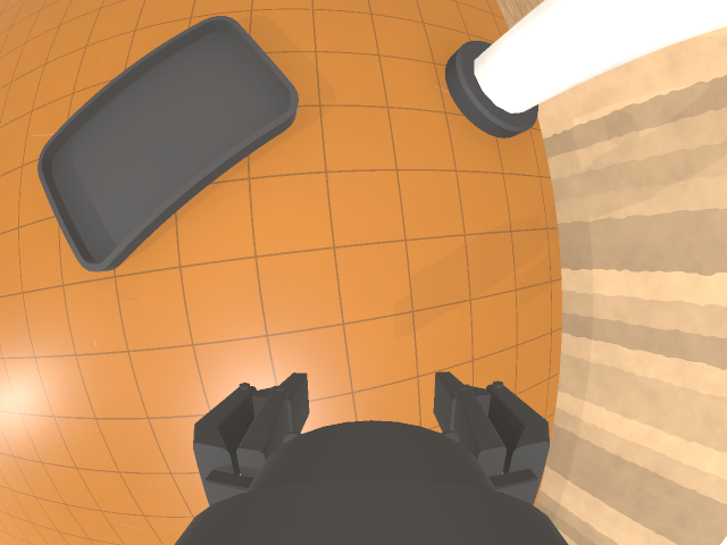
Range to the tray located at x=161, y=137? (in centimeters)
14.9 centimeters.
Range to the spot at pixel x=353, y=103? (in centimeters)
18.6 centimeters.
Range to the spot at pixel x=529, y=189? (in centimeters)
23.1 centimeters.
Range to the spot at pixel x=457, y=41? (in centimeters)
20.9 centimeters.
Range to the spot at pixel x=298, y=134? (in centimeters)
17.6 centimeters.
